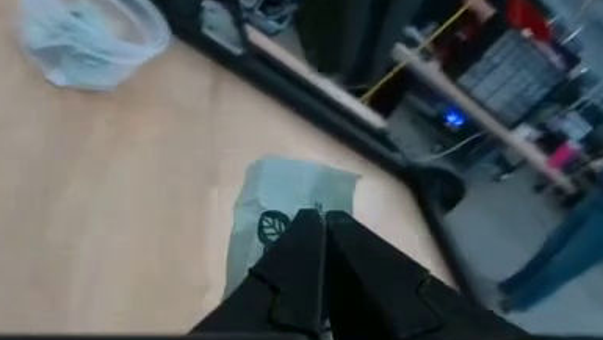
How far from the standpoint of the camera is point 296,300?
6.8 centimetres

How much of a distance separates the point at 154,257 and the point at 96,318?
0.181 ft

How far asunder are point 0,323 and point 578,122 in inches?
194.72

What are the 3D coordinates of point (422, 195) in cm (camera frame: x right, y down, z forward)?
(14.8, 3.0, 64.0)

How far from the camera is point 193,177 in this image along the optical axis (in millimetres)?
356

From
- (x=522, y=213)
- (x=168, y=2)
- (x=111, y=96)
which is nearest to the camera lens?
(x=111, y=96)

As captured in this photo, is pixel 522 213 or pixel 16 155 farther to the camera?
pixel 522 213

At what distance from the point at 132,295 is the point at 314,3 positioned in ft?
0.602

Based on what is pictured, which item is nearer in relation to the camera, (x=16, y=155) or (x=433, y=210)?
(x=16, y=155)

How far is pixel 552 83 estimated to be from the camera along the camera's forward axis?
247.8cm

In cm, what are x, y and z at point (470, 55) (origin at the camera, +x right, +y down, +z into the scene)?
(81.7, -55.8, 248.0)

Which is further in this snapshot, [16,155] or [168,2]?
[168,2]

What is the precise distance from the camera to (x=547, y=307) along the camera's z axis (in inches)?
130.67

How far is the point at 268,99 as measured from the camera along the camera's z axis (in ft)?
1.827

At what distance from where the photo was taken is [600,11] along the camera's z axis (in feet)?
13.956

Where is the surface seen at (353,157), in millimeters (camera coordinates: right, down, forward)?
(60, -16, 609)

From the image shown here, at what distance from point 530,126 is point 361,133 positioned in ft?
7.506

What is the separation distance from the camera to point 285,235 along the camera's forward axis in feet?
0.297

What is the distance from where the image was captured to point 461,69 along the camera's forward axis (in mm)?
2502

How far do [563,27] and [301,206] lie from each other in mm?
4944

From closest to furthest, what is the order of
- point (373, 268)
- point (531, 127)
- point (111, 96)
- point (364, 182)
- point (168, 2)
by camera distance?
point (373, 268)
point (111, 96)
point (168, 2)
point (364, 182)
point (531, 127)

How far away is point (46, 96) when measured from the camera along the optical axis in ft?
1.007

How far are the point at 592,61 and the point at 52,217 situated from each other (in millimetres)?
4962
